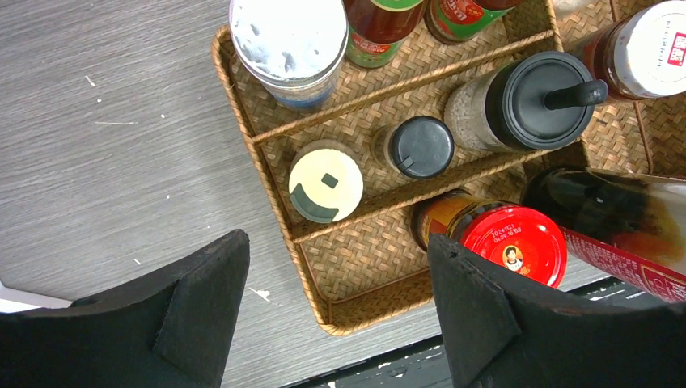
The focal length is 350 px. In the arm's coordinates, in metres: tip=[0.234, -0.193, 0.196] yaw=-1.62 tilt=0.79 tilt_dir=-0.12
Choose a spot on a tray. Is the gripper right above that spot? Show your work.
Tray: at (358, 256)
Going straight down, the gripper lands at: (329, 214)
Error right in the image ≈ 0.033 m
Error up in the image ≈ -0.056 m
Image right, in the arm's axes = (cos(yaw), sin(yaw)) = (cos(-1.62), sin(-1.62)) = (-0.049, -0.999)
Image up, in the arm's axes = (-sin(yaw), cos(yaw)) = (0.999, -0.049)
Move = error right · image right + error up · image up = 0.033 · (-0.049, -0.999) + (-0.056) · (0.999, -0.049) = (-0.058, -0.030) m
New position = tip + move = (0.234, -0.193) + (-0.058, -0.030) = (0.176, -0.223) m
Length of the move = √((-0.058)² + (-0.030)²) = 0.065 m
Lined up (within 0.02 m)? 0.065 ≥ 0.02, so no
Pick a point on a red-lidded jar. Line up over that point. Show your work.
Red-lidded jar: at (503, 230)
Going straight down, the gripper lands at: (329, 214)
Error right in the image ≈ 0.099 m
Error up in the image ≈ -0.006 m
Image right, in the arm's axes = (cos(yaw), sin(yaw)) = (cos(-1.62), sin(-1.62)) = (-0.049, -0.999)
Image up, in the arm's axes = (-sin(yaw), cos(yaw)) = (0.999, -0.049)
Move = error right · image right + error up · image up = 0.099 · (-0.049, -0.999) + (-0.006) · (0.999, -0.049) = (-0.011, -0.099) m
New position = tip + move = (0.234, -0.193) + (-0.011, -0.099) = (0.223, -0.292) m
Length of the move = √((-0.011)² + (-0.099)²) = 0.100 m
Lined up before the move (within 0.02 m)? 0.100 ≥ 0.02, so no
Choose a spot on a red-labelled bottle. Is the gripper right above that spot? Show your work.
Red-labelled bottle: at (382, 19)
Going straight down, the gripper lands at: (329, 214)
Error right in the image ≈ 0.030 m
Error up in the image ≈ 0.116 m
Image right, in the arm's axes = (cos(yaw), sin(yaw)) = (cos(-1.62), sin(-1.62)) = (-0.049, -0.999)
Image up, in the arm's axes = (-sin(yaw), cos(yaw)) = (0.999, -0.049)
Move = error right · image right + error up · image up = 0.030 · (-0.049, -0.999) + 0.116 · (0.999, -0.049) = (0.114, -0.036) m
New position = tip + move = (0.234, -0.193) + (0.114, -0.036) = (0.348, -0.229) m
Length of the move = √(0.114² + (-0.036)²) = 0.120 m
Lined up (within 0.02 m)? 0.120 ≥ 0.02, so no
